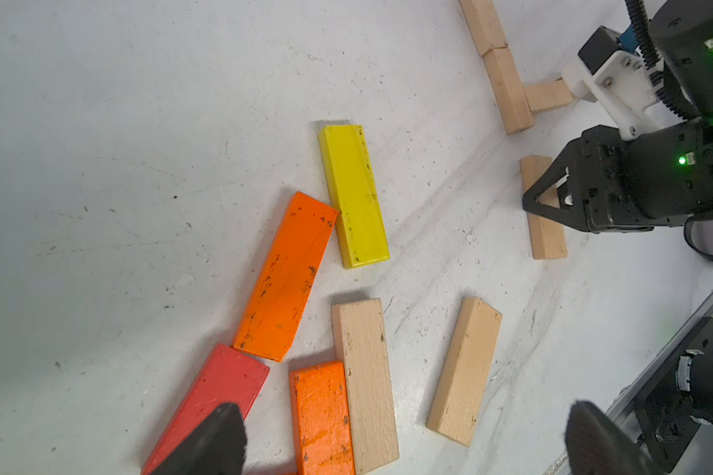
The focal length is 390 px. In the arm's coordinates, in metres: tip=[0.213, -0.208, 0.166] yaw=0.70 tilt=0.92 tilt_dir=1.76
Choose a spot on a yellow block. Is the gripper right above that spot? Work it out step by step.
Yellow block: at (360, 227)
Where the gripper would land: (259, 369)
Offset right in the picture: about 0.056 m
Offset up in the picture: about 0.077 m
Picture right, in the arm's axes = (cos(yaw), sin(yaw)) = (cos(0.70), sin(0.70)) = (0.765, 0.644)
Picture up, in the arm's axes = (-sin(yaw), cos(yaw)) = (-0.644, 0.765)
Move = offset right * picture right + offset up * picture up = 0.056 * (0.765, 0.644) + 0.077 * (-0.644, 0.765) = (-0.007, 0.095) m
New position = tip + move = (0.213, -0.208) + (-0.007, 0.095) = (0.206, -0.113) m
Length of the move = sqrt((-0.007)^2 + 0.095^2) = 0.095 m
Lined up (within 0.02 m)? 0.095 >= 0.02, so no
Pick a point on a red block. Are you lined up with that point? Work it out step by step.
Red block: at (233, 376)
Where the gripper would land: (259, 369)
Offset right in the picture: about -0.013 m
Offset up in the picture: about -0.002 m
Picture right, in the arm's axes = (cos(yaw), sin(yaw)) = (cos(0.70), sin(0.70)) = (0.765, 0.644)
Picture up, in the arm's axes = (-sin(yaw), cos(yaw)) = (-0.644, 0.765)
Move = offset right * picture right + offset up * picture up = -0.013 * (0.765, 0.644) + (-0.002) * (-0.644, 0.765) = (-0.009, -0.010) m
New position = tip + move = (0.213, -0.208) + (-0.009, -0.010) = (0.204, -0.218) m
Length of the move = sqrt((-0.009)^2 + (-0.010)^2) = 0.013 m
Lined up (within 0.02 m)? 0.013 < 0.02, so yes
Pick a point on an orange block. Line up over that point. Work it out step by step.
Orange block: at (279, 296)
Where the gripper would land: (259, 369)
Offset right in the picture: about 0.008 m
Offset up in the picture: about 0.035 m
Picture right, in the arm's axes = (cos(yaw), sin(yaw)) = (cos(0.70), sin(0.70)) = (0.765, 0.644)
Picture up, in the arm's axes = (-sin(yaw), cos(yaw)) = (-0.644, 0.765)
Move = offset right * picture right + offset up * picture up = 0.008 * (0.765, 0.644) + 0.035 * (-0.644, 0.765) = (-0.016, 0.032) m
New position = tip + move = (0.213, -0.208) + (-0.016, 0.032) = (0.197, -0.176) m
Length of the move = sqrt((-0.016)^2 + 0.032^2) = 0.036 m
Lined up before the move (within 0.02 m)? 0.036 >= 0.02, so no
